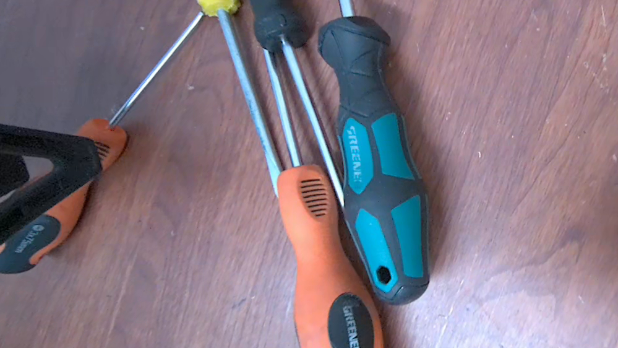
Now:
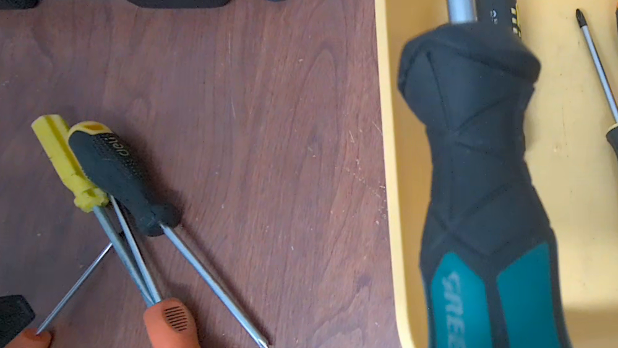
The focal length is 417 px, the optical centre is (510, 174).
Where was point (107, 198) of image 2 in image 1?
[237, 3]
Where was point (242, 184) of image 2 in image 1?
[424, 39]
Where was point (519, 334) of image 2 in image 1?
moved
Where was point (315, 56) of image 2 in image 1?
out of view
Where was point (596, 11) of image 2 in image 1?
out of view
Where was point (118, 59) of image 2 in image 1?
out of view
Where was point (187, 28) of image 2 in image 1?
out of view
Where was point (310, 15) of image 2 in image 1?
out of view
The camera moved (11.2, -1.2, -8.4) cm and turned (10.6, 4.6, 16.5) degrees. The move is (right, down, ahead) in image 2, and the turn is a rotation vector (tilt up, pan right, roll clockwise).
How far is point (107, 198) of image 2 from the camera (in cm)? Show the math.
Match in image 1: (237, 3)
Lens distortion: small, but non-square pixels can throw off triangulation
Depth ≈ 27.5 cm
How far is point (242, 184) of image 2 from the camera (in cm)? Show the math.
Match in image 1: (424, 39)
Lens distortion: small, but non-square pixels can throw off triangulation
Depth ≈ 27.0 cm
